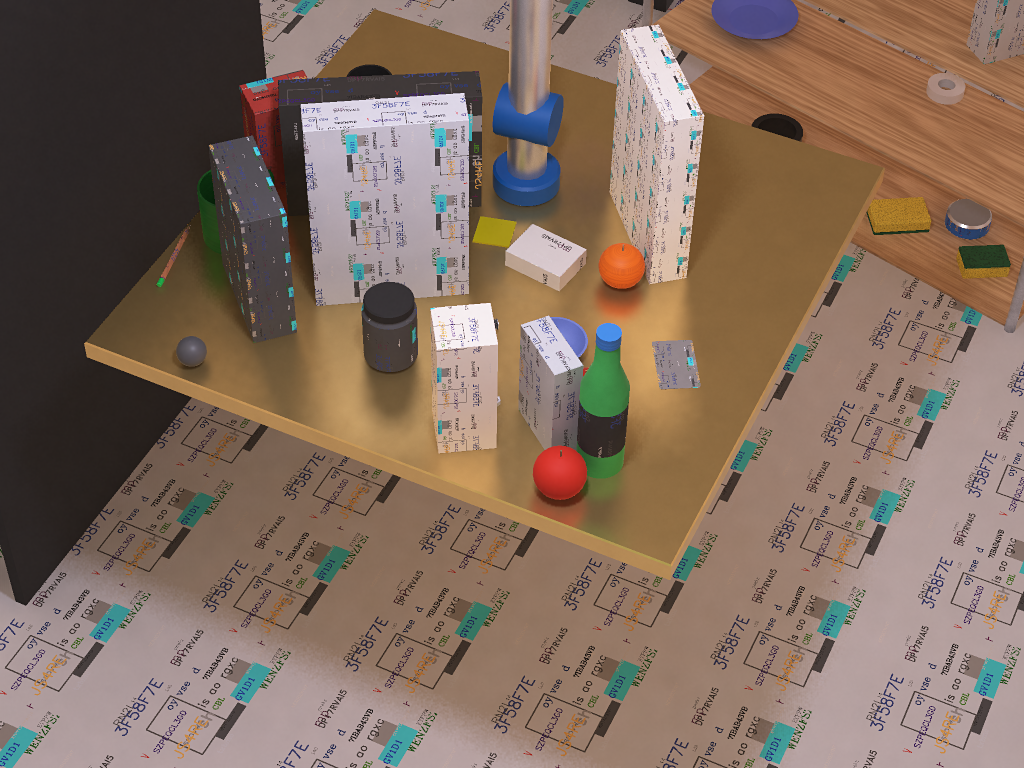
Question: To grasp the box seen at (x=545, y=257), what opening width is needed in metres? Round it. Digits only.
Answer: 0.1

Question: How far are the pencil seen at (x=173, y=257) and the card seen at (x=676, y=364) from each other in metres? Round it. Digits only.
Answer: 0.7

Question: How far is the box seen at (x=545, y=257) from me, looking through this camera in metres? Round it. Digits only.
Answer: 2.8

